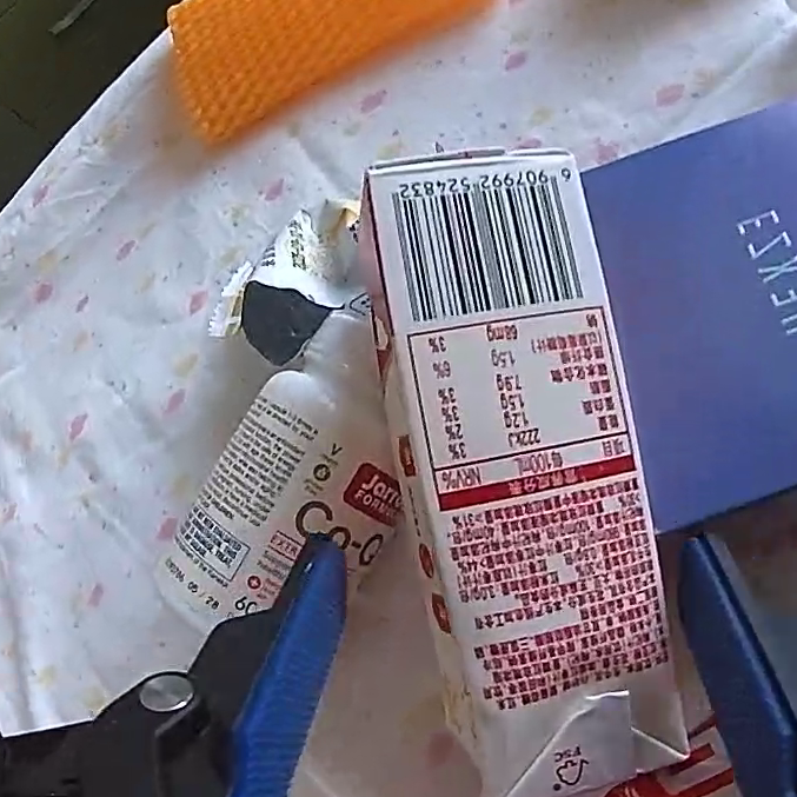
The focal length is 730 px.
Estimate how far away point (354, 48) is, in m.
0.254
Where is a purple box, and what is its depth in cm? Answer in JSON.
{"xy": [790, 296], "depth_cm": 12.4}
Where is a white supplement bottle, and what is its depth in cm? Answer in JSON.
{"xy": [271, 471], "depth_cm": 15.5}
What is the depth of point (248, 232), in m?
0.249
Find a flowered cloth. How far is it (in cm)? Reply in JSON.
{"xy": [35, 353], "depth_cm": 26.6}
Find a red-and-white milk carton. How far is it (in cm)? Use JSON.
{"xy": [507, 424], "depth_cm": 11.3}
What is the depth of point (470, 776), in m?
0.160
